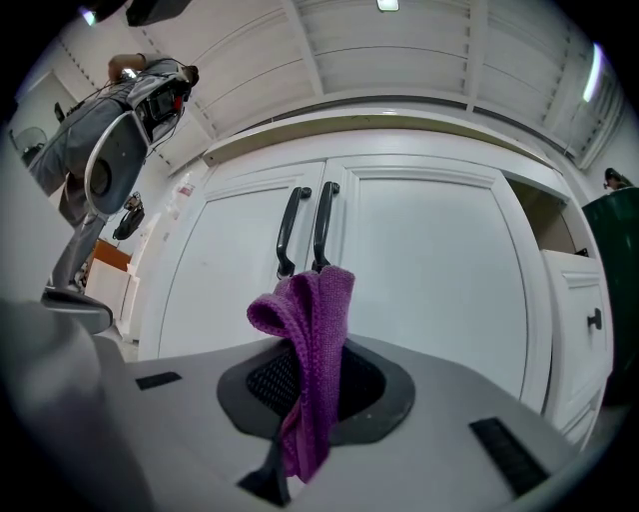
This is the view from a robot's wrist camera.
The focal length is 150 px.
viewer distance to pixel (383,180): 16.9 cm
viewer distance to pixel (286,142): 26.1 cm
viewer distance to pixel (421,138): 18.3 cm
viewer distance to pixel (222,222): 21.1 cm
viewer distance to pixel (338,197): 16.9 cm
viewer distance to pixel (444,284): 11.0 cm
